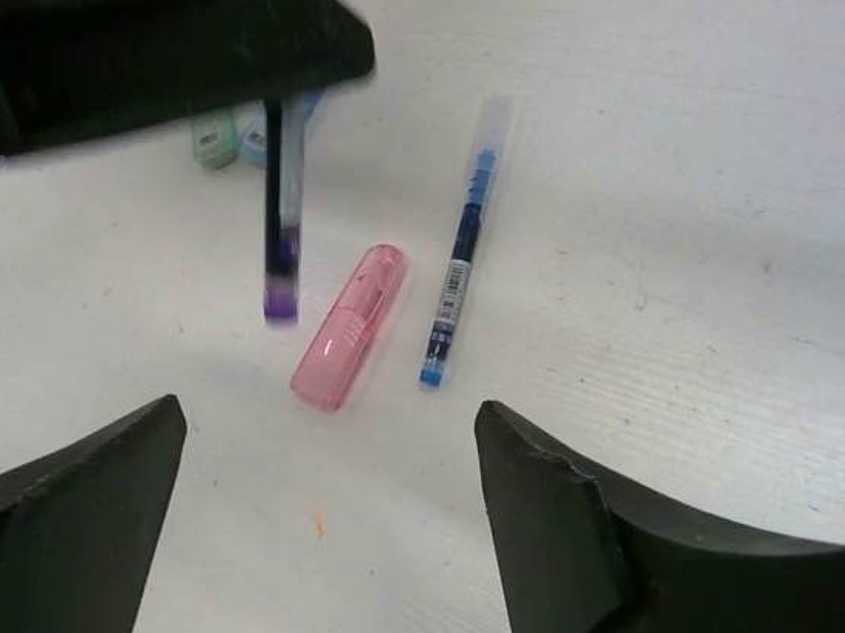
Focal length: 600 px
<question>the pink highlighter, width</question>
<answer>1.0 inches.</answer>
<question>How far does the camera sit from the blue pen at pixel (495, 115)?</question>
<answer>11.4 inches.</answer>
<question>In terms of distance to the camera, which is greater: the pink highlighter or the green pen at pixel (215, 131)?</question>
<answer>The green pen.</answer>
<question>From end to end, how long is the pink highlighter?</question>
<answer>3.4 inches.</answer>
